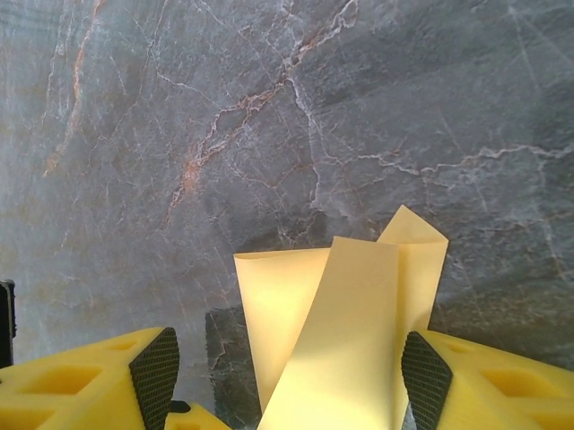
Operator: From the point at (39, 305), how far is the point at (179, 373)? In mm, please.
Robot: 239
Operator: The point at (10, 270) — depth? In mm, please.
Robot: 385
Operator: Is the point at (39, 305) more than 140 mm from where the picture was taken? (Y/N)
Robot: Y
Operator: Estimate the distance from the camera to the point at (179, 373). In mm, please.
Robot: 177
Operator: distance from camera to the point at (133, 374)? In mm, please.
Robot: 70
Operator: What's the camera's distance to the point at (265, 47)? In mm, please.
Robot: 108
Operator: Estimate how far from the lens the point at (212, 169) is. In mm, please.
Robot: 134
